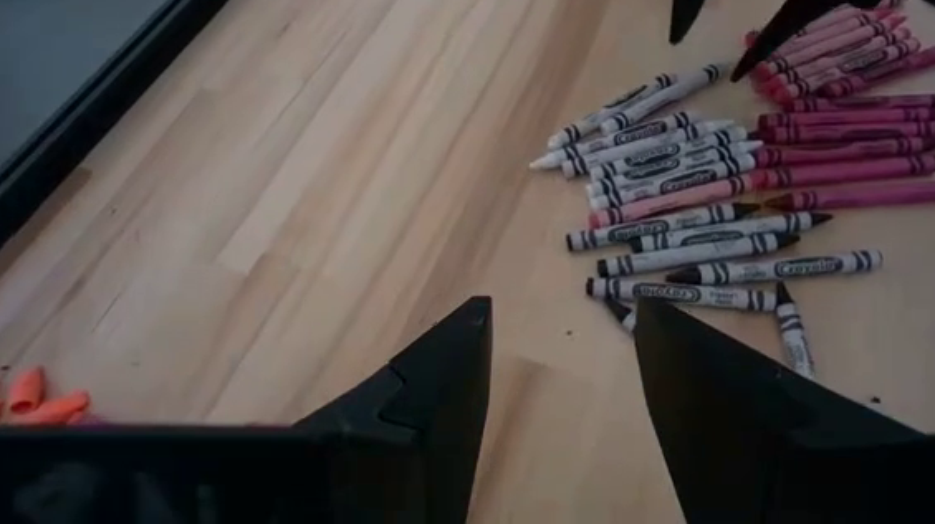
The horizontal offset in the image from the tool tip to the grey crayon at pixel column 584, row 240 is two centimetres to the right.
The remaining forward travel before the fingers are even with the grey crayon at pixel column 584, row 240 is fourteen centimetres.
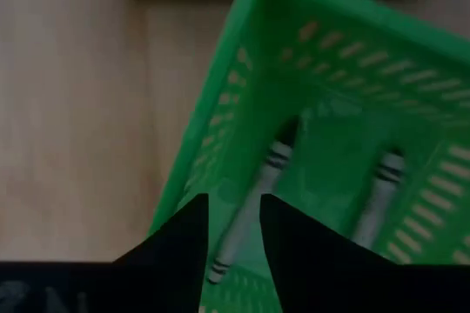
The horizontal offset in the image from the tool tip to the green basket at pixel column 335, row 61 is four centimetres to the right.
